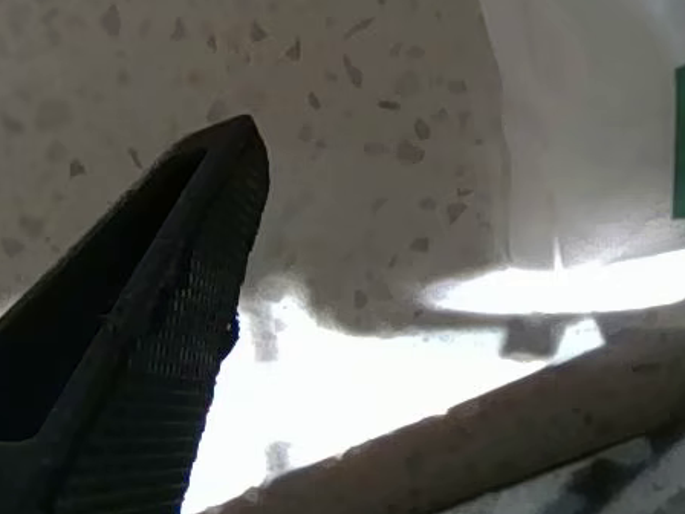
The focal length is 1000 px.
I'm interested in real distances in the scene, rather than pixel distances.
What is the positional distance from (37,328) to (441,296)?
8.3cm

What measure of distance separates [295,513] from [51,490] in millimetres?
112

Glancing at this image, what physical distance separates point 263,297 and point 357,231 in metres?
0.020

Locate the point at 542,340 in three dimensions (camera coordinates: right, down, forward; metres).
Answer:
(0.035, 0.015, 0.173)

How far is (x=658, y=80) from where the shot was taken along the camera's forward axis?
0.419 feet

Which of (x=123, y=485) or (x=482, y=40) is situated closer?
(x=123, y=485)

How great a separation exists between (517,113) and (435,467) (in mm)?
75

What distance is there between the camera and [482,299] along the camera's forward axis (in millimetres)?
170

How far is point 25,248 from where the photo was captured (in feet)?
0.558

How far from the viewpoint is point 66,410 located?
91 millimetres

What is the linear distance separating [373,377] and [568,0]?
8.0 centimetres

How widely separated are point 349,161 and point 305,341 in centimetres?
3.4

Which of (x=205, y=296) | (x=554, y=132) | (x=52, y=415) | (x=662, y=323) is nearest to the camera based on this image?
(x=52, y=415)

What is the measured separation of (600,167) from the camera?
142mm

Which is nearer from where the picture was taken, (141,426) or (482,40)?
(141,426)

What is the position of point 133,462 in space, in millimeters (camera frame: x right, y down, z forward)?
(-18, 19, 98)

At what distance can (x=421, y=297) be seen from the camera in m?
0.171

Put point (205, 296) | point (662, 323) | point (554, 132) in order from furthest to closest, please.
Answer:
point (662, 323) > point (554, 132) > point (205, 296)

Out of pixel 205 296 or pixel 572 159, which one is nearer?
pixel 205 296

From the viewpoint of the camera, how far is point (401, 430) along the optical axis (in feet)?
0.600

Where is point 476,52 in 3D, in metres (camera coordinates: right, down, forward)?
(0.021, -0.031, 0.151)

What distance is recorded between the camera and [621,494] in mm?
160

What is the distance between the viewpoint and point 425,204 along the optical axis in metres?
0.163
